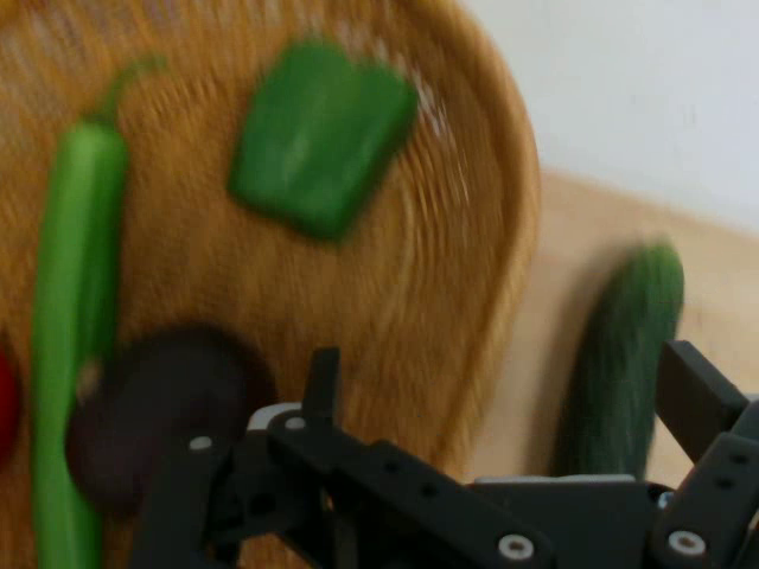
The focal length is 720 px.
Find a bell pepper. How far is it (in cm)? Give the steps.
Position in the image: (320, 138)
Opposite edges: (283, 223), (355, 61)
Size in pixels = sqrt((355 - 283)^2 + (223 - 61)^2) = 177 px
Actual size: about 7.2 cm
Distance = focal length * actual size / size in pixels = 720 * 7.2 / 177 = 29.3 cm
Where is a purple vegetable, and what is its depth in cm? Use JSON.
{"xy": [153, 415], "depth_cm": 25.2}
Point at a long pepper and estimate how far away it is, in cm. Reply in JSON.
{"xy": [70, 309], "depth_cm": 30.7}
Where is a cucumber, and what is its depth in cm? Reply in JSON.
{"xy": [622, 355], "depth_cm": 30.4}
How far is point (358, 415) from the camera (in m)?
0.316
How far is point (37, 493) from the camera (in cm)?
29.7
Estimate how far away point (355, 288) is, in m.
0.327
